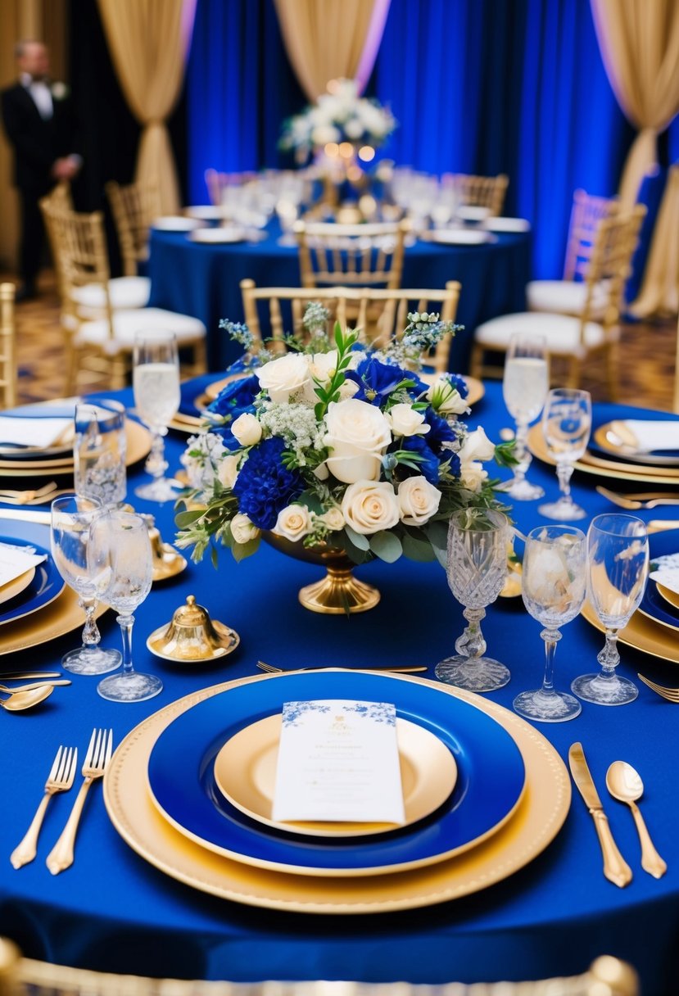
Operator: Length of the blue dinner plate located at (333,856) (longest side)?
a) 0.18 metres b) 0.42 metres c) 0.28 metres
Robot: c) 0.28 metres
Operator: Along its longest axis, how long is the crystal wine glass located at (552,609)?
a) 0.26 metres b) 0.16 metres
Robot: b) 0.16 metres
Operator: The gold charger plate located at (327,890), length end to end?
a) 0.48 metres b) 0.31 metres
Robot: b) 0.31 metres
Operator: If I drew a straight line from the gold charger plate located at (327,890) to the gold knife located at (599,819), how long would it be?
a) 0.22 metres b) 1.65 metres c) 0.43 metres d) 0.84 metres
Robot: a) 0.22 metres
